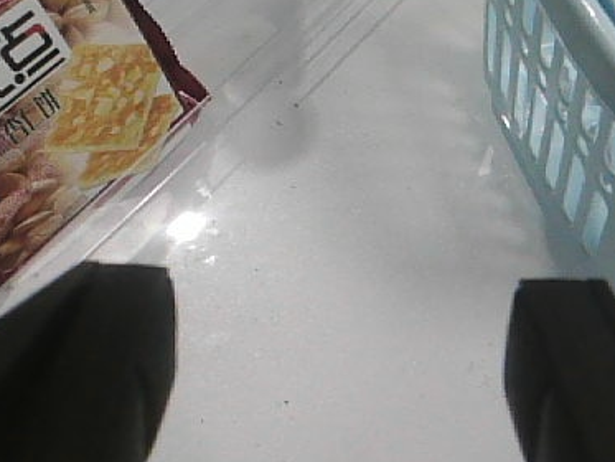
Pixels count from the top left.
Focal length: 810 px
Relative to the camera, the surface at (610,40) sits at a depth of 9.4 inches.
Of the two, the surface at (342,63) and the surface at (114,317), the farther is the surface at (342,63).
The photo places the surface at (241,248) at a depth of 16.5 inches.
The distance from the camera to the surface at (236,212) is 16.9 inches.
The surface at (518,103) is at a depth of 15.7 inches.
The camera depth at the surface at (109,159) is 16.0 inches.
